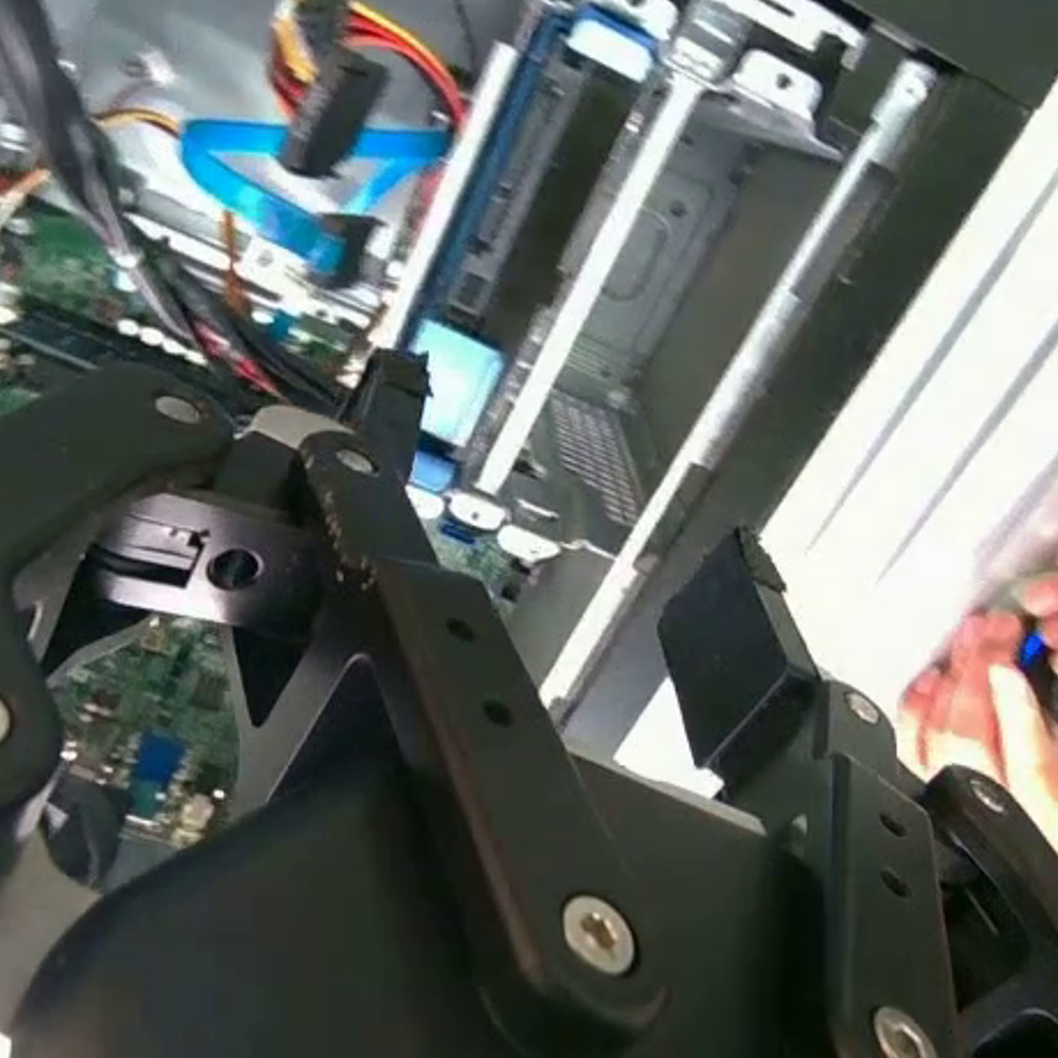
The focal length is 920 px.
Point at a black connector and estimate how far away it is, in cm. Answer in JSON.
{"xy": [342, 95], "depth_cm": 17.1}
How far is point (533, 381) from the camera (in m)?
0.226
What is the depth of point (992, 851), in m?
0.101
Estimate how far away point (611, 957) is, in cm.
6.2
